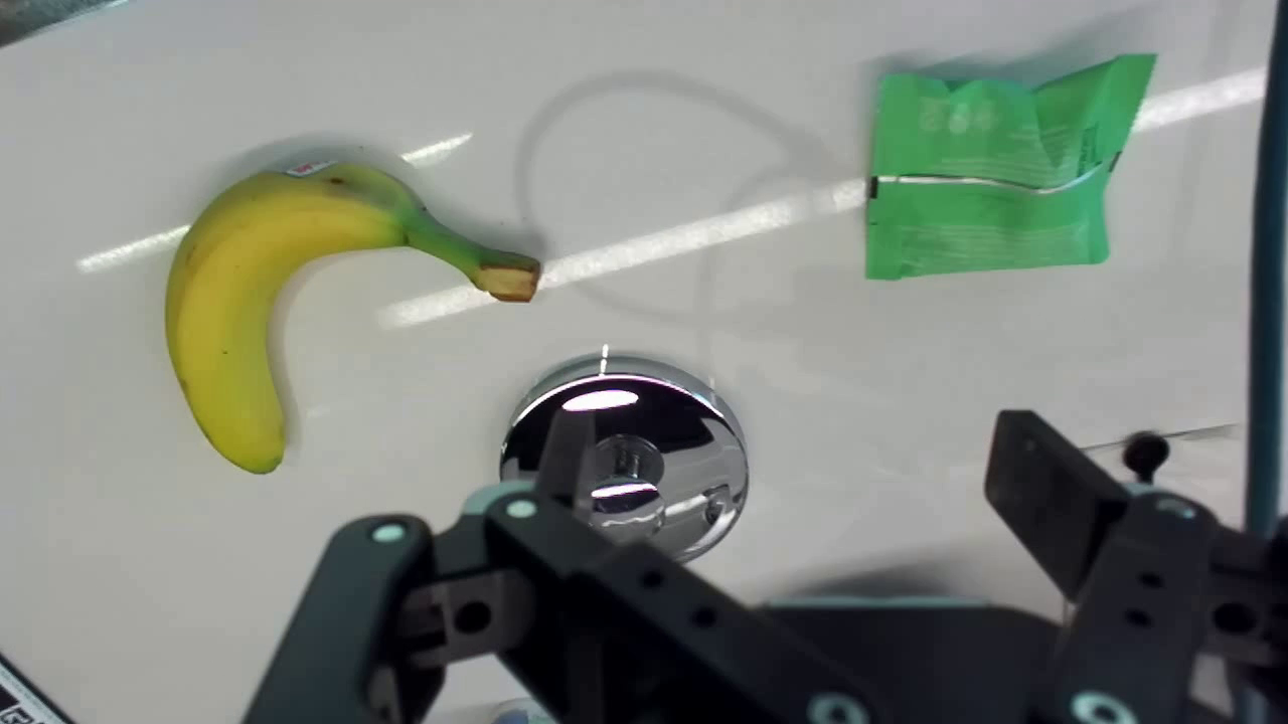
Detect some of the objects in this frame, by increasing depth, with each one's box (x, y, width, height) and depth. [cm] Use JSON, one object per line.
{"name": "green snack packet", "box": [866, 54, 289, 226], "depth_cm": 29.7}
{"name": "yellow banana", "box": [165, 163, 375, 310], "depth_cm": 31.1}
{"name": "shiny metal lid", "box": [500, 355, 249, 206], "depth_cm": 37.1}

